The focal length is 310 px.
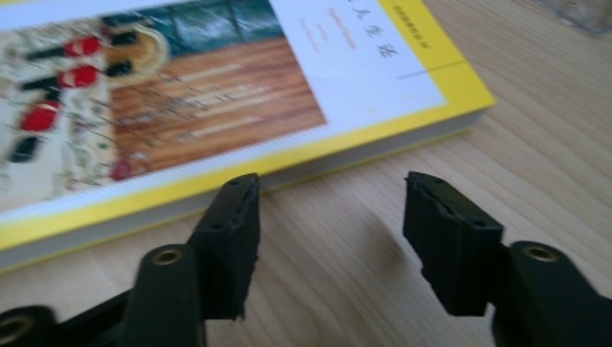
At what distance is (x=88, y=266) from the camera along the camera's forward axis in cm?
10.2

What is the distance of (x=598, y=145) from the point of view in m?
0.135

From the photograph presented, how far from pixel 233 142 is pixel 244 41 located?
51 mm

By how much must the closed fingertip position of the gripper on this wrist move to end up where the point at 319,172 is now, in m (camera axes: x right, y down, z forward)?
(-0.003, -0.007, 0.010)

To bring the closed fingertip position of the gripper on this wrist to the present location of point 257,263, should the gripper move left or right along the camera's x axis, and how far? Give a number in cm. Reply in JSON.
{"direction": "left", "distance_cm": 2.5}

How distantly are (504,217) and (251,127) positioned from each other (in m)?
0.102

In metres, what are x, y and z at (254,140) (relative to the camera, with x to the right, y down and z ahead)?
(-0.019, -0.012, 0.118)

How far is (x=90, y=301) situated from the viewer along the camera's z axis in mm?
97

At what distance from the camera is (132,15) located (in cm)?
14.2

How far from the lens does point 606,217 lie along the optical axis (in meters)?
0.121

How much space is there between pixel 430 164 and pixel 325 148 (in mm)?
45

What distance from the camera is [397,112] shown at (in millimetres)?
125

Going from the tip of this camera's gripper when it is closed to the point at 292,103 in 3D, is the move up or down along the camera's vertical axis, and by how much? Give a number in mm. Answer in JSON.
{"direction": "up", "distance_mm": 34}

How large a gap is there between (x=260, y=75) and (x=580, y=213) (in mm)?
138

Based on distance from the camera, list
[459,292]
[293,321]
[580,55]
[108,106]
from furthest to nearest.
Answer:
1. [580,55]
2. [108,106]
3. [293,321]
4. [459,292]

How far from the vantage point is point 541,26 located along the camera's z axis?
16.6cm

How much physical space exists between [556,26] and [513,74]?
49 millimetres

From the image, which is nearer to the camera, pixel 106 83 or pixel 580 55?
pixel 106 83

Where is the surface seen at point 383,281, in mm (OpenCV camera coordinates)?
(27, 37, 108)

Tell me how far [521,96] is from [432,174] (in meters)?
0.064

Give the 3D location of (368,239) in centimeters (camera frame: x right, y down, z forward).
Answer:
(2.3, 2.4, 11.4)

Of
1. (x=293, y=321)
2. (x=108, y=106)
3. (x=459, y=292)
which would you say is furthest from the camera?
(x=108, y=106)

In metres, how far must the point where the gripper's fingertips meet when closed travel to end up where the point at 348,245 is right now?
0.020

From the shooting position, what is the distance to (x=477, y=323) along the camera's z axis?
0.104m

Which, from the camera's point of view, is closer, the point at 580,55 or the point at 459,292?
the point at 459,292

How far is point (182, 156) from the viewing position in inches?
4.50

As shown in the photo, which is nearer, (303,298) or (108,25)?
(303,298)
